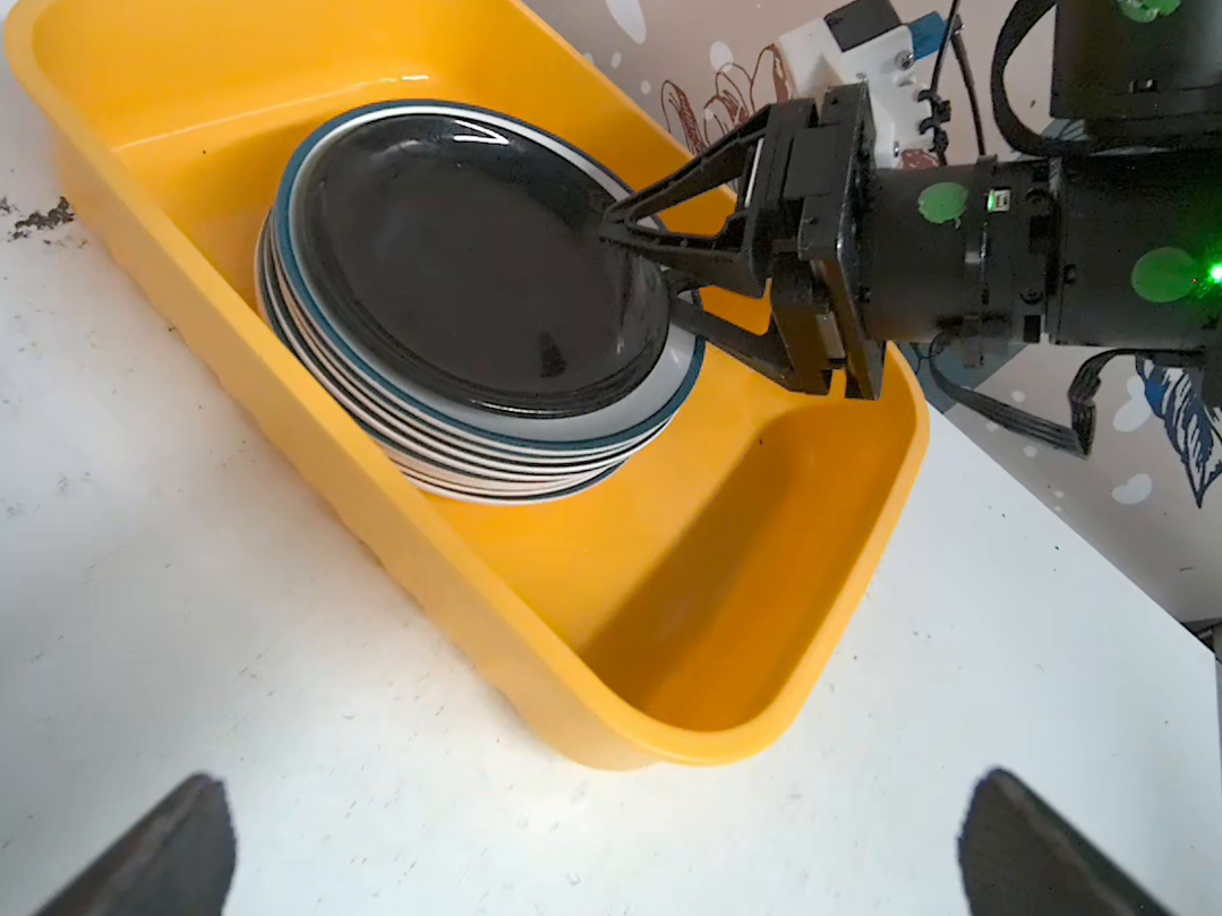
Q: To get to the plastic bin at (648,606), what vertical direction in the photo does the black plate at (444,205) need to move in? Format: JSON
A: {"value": "down"}
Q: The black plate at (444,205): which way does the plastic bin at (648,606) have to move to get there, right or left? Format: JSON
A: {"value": "left"}
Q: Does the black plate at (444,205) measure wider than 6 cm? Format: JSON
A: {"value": true}
